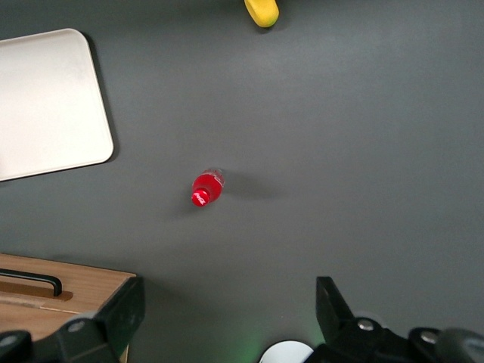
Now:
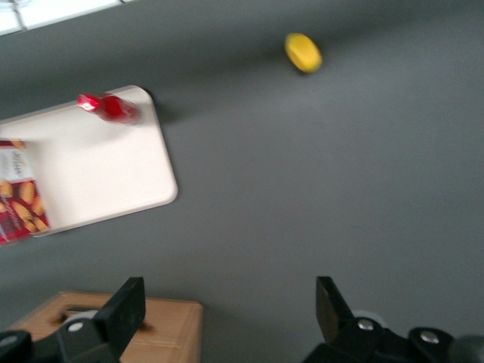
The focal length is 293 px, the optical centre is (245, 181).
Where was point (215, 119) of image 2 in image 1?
[161, 73]
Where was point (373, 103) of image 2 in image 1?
[335, 69]
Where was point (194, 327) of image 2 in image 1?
hidden
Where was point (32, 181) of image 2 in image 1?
out of view
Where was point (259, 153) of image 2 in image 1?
[207, 116]
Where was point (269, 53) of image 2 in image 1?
[224, 2]
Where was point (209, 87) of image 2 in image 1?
[155, 36]
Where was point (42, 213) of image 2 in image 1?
out of view
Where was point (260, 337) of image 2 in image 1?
[199, 313]
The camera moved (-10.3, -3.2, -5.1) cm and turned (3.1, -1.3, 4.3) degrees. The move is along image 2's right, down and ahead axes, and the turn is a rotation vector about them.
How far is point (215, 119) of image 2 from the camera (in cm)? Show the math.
Match in image 1: (161, 73)
Lens distortion: small
Without the rotation = (161, 73) rotated by (-3.1, 1.3, -4.3) degrees = (162, 97)
Parallax in x = 162 − 215 = -53 px
Pixels from centre = 162 − 245 = -83 px
Depth = (focal length × move right − pixels from centre × move ahead) ÷ parallax = (293 × (-10.3) − (-83) × (-5.1)) ÷ (-53) = (-3017.9 − 423.3) ÷ (-53) = -3441.2 ÷ (-53) = 64.9 cm
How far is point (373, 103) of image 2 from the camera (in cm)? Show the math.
Match in image 1: (335, 69)
Lens distortion: small
Without the rotation = (335, 69) rotated by (-3.1, 1.3, -4.3) degrees = (333, 80)
Parallax in x = 333 − 373 = -40 px
Pixels from centre = 333 − 245 = 88 px
Depth = (focal length × move right − pixels from centre × move ahead) ÷ parallax = (293 × (-10.3) − 88 × (-5.1)) ÷ (-40) = (-3017.9 − (-448.8)) ÷ (-40) = -2569.1 ÷ (-40) = 64.2 cm
